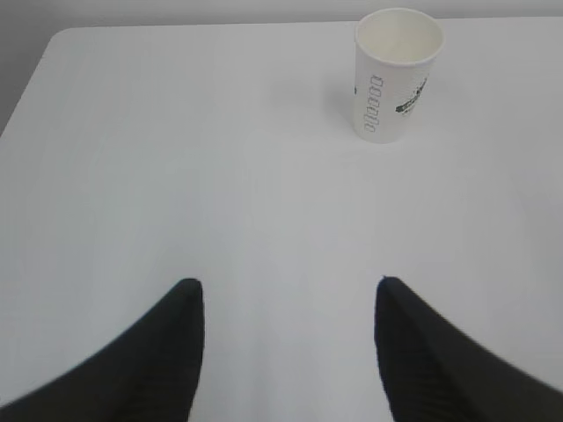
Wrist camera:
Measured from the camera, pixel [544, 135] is forty-seven centimetres away.
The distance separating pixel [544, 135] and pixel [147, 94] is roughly forty-five centimetres.
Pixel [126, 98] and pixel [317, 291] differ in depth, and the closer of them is pixel [317, 291].
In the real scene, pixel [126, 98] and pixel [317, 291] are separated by thirty-three centimetres, point to point.
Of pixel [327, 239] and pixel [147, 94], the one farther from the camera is pixel [147, 94].
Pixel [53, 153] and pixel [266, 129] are twenty-three centimetres apart.
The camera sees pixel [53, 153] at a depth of forty-seven centimetres.
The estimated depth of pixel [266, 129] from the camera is forty-nine centimetres.
